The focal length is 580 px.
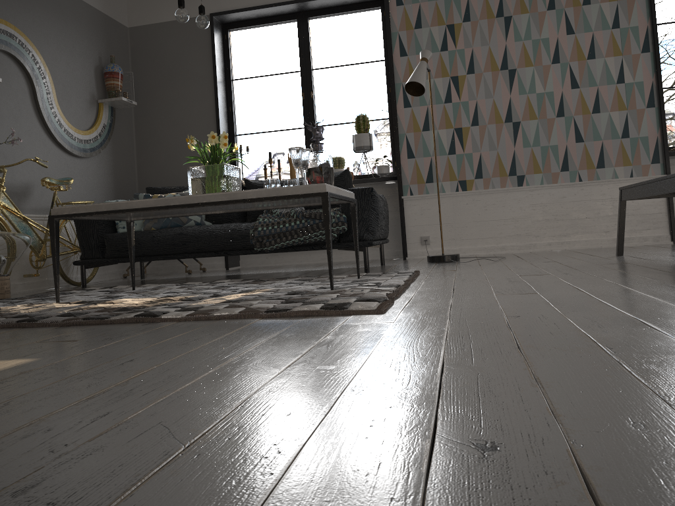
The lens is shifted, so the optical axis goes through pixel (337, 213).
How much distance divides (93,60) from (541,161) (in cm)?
429

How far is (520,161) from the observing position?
17.4ft

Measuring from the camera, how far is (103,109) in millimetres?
5578

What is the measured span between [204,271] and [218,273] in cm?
52

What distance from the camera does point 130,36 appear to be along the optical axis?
6176 millimetres

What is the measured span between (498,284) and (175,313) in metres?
1.39

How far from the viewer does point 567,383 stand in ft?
3.12

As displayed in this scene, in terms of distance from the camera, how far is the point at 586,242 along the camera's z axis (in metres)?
5.16

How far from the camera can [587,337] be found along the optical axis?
4.26 feet

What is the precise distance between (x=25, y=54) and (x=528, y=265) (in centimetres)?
410

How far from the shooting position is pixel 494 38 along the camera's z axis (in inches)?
212

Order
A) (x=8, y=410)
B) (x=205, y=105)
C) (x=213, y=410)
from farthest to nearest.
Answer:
(x=205, y=105), (x=8, y=410), (x=213, y=410)

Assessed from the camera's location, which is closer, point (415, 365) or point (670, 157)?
point (415, 365)

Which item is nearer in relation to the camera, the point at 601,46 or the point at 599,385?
the point at 599,385

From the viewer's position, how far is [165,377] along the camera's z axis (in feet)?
3.90

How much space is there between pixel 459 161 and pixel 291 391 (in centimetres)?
466

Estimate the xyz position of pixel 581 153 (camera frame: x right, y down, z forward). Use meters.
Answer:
(2.17, -0.53, 5.21)

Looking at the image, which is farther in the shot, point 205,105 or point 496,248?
point 205,105

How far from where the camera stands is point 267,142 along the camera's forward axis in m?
38.4

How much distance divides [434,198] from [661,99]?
2117 mm

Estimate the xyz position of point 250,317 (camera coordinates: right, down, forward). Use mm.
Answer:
(-298, 357, 2002)

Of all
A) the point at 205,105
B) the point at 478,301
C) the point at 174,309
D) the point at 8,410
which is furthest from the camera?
the point at 205,105

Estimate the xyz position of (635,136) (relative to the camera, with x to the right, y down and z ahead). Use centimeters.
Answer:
(262, -68, 512)
